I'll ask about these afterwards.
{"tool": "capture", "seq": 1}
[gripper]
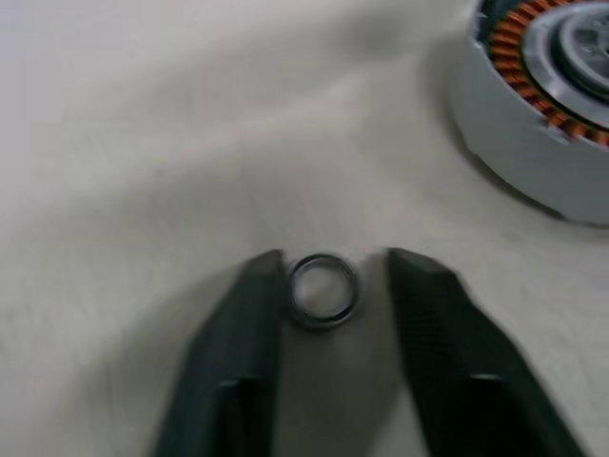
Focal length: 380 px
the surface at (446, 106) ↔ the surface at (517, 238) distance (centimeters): 5.3
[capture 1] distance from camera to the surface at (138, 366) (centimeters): 9.3
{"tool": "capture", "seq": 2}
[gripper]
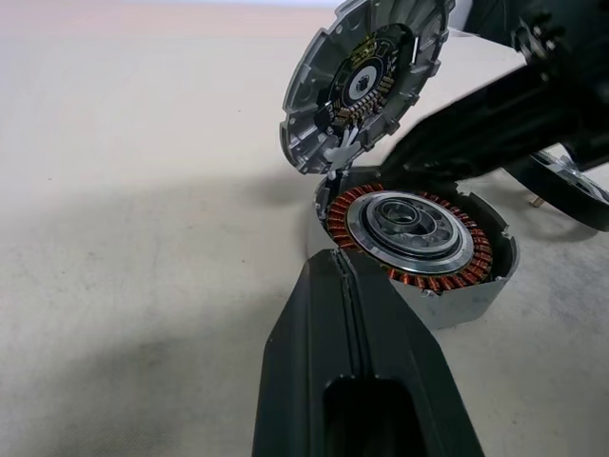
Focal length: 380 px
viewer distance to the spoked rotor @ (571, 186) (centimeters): 20.5
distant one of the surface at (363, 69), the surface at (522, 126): surface at (363, 69)
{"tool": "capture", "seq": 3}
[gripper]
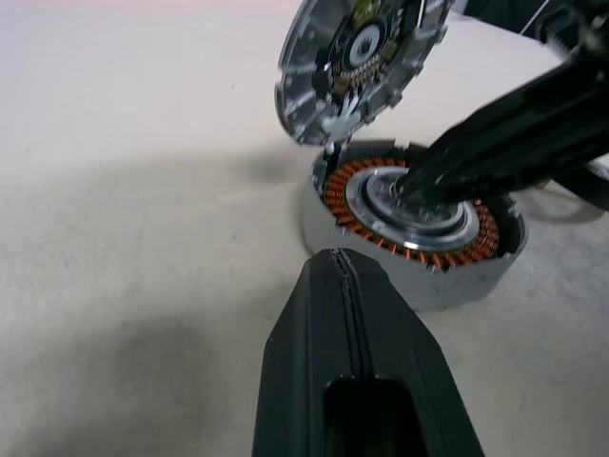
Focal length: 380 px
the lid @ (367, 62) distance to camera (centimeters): 15.8
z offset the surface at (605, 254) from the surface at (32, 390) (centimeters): 9.1
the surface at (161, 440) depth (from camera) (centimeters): 9.9
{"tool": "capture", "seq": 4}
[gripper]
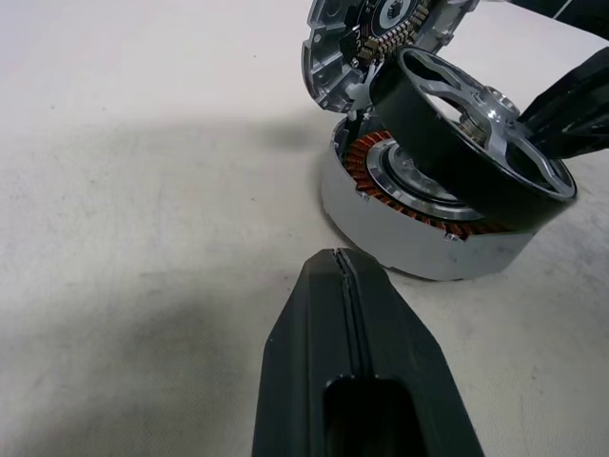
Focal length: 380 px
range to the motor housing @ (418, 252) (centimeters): 13.3
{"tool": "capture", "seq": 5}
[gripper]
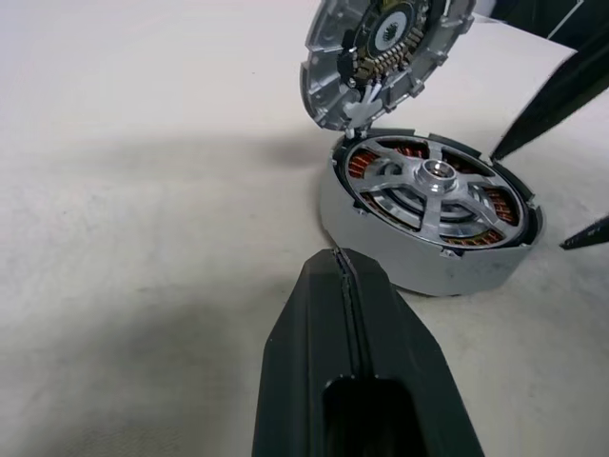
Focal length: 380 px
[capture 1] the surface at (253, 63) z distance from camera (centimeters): 14.5
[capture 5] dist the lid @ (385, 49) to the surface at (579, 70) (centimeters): 7.2
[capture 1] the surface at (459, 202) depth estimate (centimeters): 11.1
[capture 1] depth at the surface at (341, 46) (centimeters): 14.7
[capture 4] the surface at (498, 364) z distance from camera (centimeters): 12.3
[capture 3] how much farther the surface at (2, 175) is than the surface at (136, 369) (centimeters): 5.9
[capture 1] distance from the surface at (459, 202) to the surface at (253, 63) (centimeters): 9.3
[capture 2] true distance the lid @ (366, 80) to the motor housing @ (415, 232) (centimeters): 7.0
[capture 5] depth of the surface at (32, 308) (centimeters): 11.5
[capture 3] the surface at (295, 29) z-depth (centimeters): 11.4
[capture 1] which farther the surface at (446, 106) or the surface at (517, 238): surface at (446, 106)
